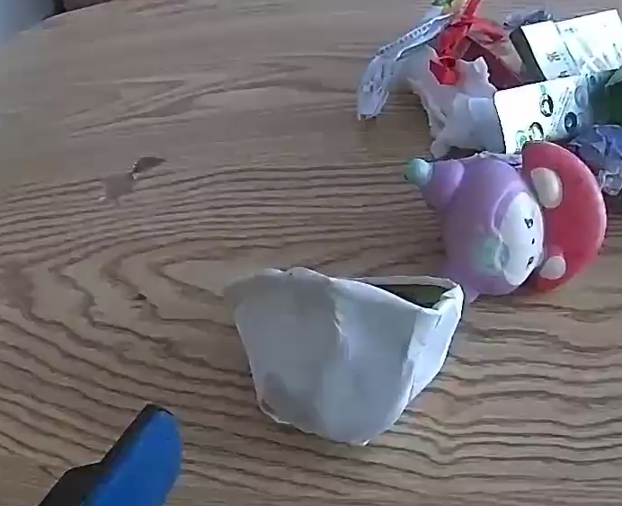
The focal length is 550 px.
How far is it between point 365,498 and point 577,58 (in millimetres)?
252

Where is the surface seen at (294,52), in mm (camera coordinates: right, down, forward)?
(-15, -142, 379)

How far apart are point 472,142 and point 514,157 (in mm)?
52

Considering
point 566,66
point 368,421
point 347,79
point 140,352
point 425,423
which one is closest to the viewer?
point 368,421

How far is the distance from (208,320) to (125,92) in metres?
0.221

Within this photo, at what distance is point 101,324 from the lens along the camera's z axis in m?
0.243

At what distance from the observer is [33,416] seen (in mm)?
215

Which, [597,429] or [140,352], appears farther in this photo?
[140,352]

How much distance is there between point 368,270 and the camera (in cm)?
24.3

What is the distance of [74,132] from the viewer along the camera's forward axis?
0.353 m

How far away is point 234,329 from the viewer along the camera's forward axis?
0.761ft

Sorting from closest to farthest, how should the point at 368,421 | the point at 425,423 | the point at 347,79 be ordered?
the point at 368,421 < the point at 425,423 < the point at 347,79

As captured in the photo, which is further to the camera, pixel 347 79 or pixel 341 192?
pixel 347 79

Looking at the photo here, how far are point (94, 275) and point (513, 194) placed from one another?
0.652 ft

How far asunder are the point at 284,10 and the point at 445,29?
7.11 inches

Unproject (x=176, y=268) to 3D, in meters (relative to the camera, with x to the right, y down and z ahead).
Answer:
(-0.064, 0.007, 0.259)

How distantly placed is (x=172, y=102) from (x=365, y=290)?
260 millimetres

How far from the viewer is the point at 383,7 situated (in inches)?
16.35

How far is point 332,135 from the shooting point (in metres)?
0.309

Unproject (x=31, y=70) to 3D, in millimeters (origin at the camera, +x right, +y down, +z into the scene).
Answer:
(-258, -161, 438)

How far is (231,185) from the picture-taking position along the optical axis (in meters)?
0.293

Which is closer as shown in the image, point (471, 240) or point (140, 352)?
point (471, 240)

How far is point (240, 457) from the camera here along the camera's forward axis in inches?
7.65
